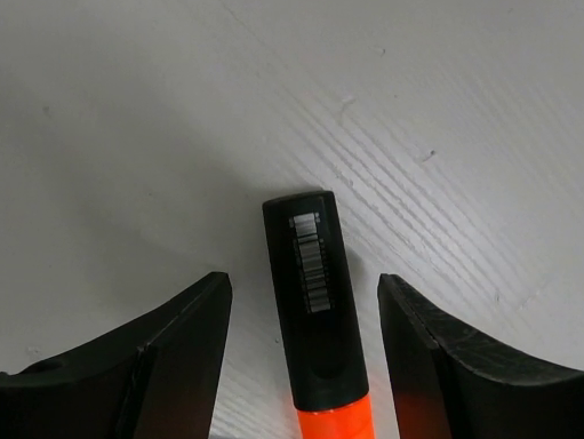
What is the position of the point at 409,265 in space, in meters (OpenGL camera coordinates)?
(0.043, -0.017, -0.160)

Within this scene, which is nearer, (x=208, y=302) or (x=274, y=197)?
(x=208, y=302)

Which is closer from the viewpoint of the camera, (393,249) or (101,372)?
(101,372)

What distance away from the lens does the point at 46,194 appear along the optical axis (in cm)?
13.9

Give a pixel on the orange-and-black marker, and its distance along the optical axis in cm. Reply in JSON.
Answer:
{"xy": [314, 319], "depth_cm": 14.3}

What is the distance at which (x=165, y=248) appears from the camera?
147 mm

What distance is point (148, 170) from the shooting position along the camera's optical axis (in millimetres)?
142

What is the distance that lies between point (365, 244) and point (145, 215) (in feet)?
0.24

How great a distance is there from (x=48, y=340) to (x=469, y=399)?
13.5cm

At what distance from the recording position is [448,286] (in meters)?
0.16

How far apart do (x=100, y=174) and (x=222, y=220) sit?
0.04m

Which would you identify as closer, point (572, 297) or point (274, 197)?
point (274, 197)

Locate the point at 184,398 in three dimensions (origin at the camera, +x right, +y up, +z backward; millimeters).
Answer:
(-24, -40, -100)

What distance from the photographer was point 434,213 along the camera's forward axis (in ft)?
0.52

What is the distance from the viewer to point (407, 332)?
3.89 inches

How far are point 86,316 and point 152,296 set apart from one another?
2.2cm

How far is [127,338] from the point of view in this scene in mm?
91

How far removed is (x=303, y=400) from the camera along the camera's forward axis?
14.7 centimetres

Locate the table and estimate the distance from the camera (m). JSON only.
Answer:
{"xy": [465, 90], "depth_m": 0.153}
